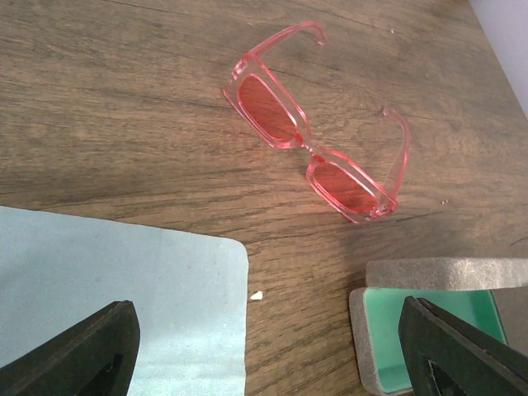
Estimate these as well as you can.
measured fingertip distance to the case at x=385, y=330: 16.6 cm
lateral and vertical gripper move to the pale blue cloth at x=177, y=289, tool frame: left 4.9 cm; down 4.4 cm
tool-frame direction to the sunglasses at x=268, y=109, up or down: up
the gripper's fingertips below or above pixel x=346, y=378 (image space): above
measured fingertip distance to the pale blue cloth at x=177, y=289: 9.3 cm
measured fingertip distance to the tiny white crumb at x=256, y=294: 10.2 cm
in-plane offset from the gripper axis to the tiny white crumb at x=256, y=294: left 0.7 cm; down 6.1 cm
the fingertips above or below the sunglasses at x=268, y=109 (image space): below
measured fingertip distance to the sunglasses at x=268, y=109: 18.8 cm
